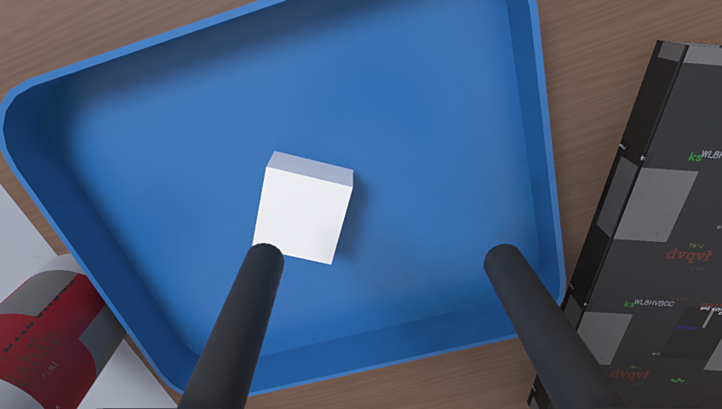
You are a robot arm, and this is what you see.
Input: Which is the far one, point (717, 280) or the bottle at (54, 338)? Answer in JSON.
Output: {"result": "point (717, 280)"}
Input: Is the block at (303, 206) nearer the camera than point (349, 367) is? Answer in JSON.
Output: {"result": true}
Input: Camera-to-tray at (322, 92) range (inches)? No need to be exact. Answer in JSON.
Output: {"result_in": 7}
